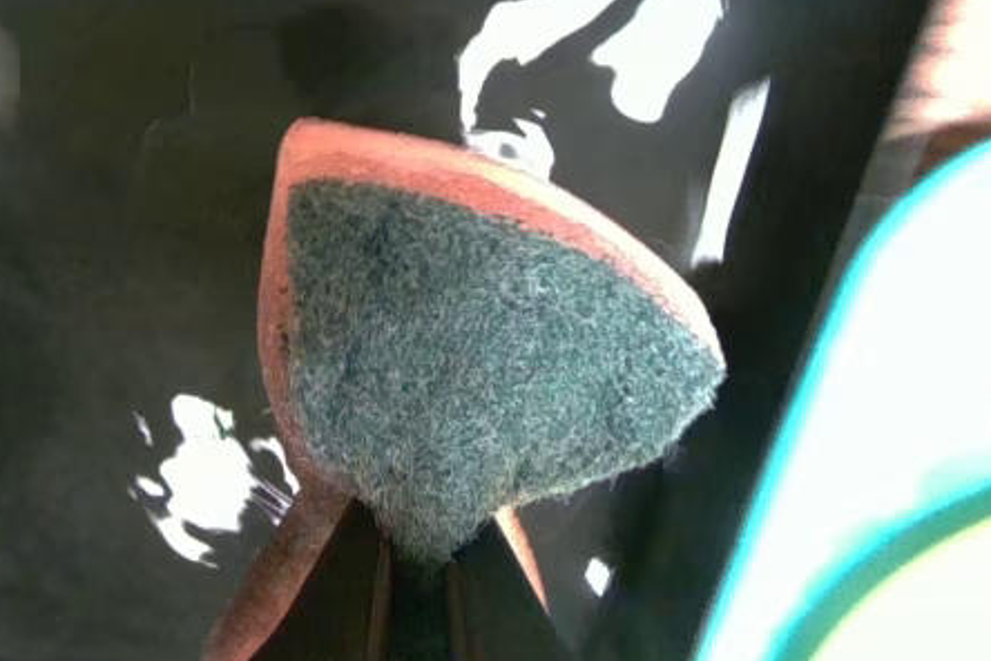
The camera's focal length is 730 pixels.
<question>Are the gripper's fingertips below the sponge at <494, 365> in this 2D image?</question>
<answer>yes</answer>
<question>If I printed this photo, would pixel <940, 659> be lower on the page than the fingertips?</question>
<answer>yes</answer>
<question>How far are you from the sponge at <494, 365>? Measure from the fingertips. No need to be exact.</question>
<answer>29 mm</answer>
